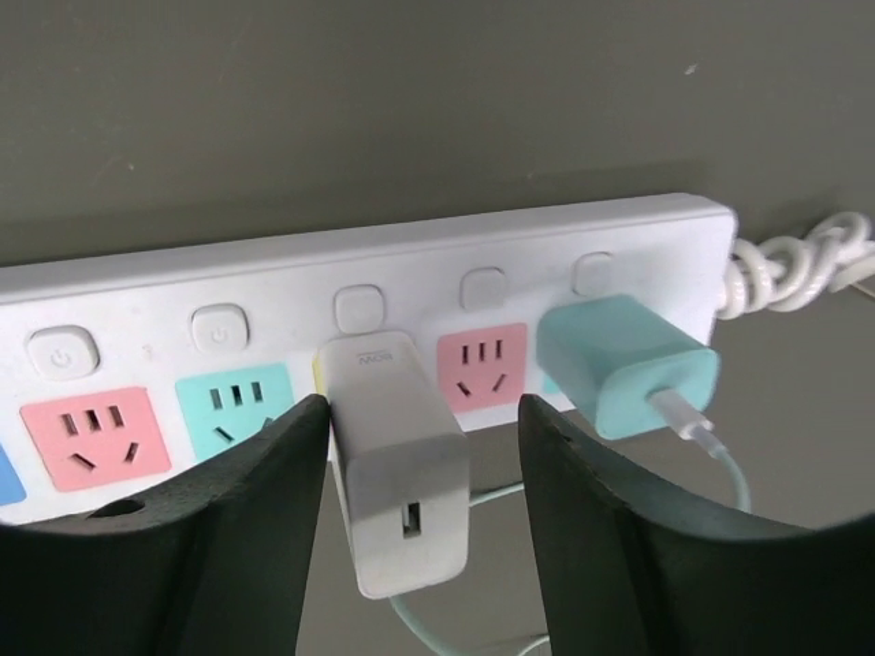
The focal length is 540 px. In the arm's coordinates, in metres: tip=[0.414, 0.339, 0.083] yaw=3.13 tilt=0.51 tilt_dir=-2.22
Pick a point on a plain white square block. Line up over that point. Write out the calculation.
Plain white square block: pixel (398, 465)
Going straight down, the gripper lands at: (424, 405)
Error right in the image ≈ -0.013 m
Error up in the image ≈ 0.000 m
Image right, in the arm's axes = (cos(yaw), sin(yaw)) = (cos(3.13), sin(3.13)) = (-1.000, 0.012)
Image up, in the arm's axes = (-sin(yaw), cos(yaw)) = (-0.012, -1.000)
Move = error right × image right + error up × image up = -0.013 × (-1.000, 0.012) + 0.000 × (-0.012, -1.000) = (0.013, 0.000) m
Goal = tip + move = (0.414, 0.339) + (0.013, 0.000) = (0.427, 0.339) m
Distance to move = √(0.013² + 0.000²) = 0.013 m
Lined up before the move (within 0.02 m)? 0.013 < 0.02, so yes
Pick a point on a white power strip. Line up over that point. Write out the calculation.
White power strip: pixel (274, 282)
Going straight down, the gripper lands at: (424, 405)
Error right in the image ≈ -0.034 m
Error up in the image ≈ 0.027 m
Image right, in the arm's axes = (cos(yaw), sin(yaw)) = (cos(3.13), sin(3.13)) = (-1.000, 0.012)
Image up, in the arm's axes = (-sin(yaw), cos(yaw)) = (-0.012, -1.000)
Move = error right × image right + error up × image up = -0.034 × (-1.000, 0.012) + 0.027 × (-0.012, -1.000) = (0.034, -0.027) m
Goal = tip + move = (0.414, 0.339) + (0.034, -0.027) = (0.448, 0.312) m
Distance to move = √(0.034² + (-0.027)²) = 0.043 m
Lined up before the move (within 0.02 m)? 0.043 ≥ 0.02, so no
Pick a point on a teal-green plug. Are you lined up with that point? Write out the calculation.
Teal-green plug: pixel (625, 365)
Going straight down, the gripper lands at: (424, 405)
Error right in the image ≈ 0.061 m
Error up in the image ≈ 0.006 m
Image right, in the arm's axes = (cos(yaw), sin(yaw)) = (cos(3.13), sin(3.13)) = (-1.000, 0.012)
Image up, in the arm's axes = (-sin(yaw), cos(yaw)) = (-0.012, -1.000)
Move = error right × image right + error up × image up = 0.061 × (-1.000, 0.012) + 0.006 × (-0.012, -1.000) = (-0.061, -0.005) m
Goal = tip + move = (0.414, 0.339) + (-0.061, -0.005) = (0.353, 0.334) m
Distance to move = √((-0.061)² + (-0.005)²) = 0.061 m
Lined up (within 0.02 m)? 0.061 ≥ 0.02, so no
